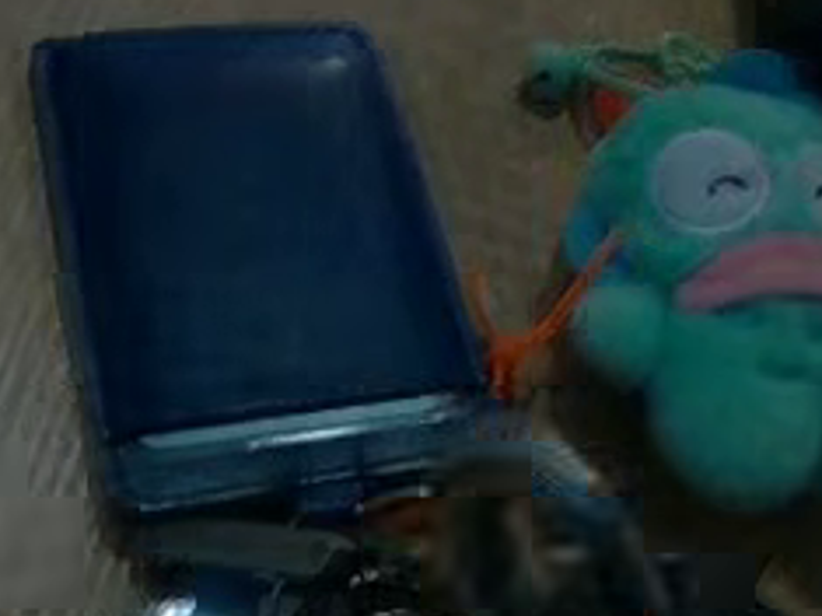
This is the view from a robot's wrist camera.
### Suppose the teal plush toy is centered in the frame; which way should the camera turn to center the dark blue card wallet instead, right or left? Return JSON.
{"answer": "left"}

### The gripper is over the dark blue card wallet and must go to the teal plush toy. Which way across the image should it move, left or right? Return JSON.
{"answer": "right"}

